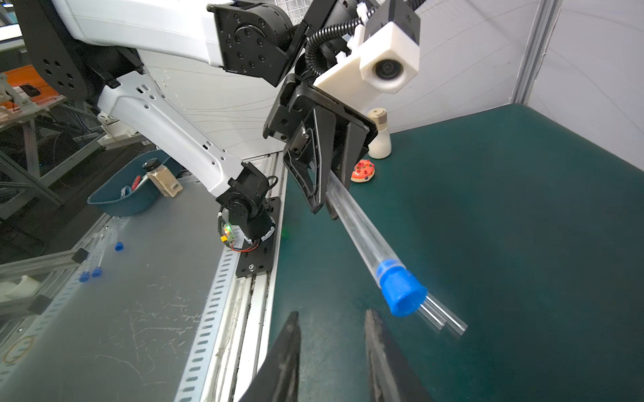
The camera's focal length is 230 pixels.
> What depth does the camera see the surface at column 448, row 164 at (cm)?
56.1 centimeters
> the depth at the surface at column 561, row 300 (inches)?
12.4 inches
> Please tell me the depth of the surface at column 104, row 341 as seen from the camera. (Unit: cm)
39.8 centimeters
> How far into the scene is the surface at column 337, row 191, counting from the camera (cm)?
17.3 centimeters
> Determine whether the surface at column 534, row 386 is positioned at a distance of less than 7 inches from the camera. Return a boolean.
false
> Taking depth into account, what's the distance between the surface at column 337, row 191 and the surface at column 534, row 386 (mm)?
321 millimeters
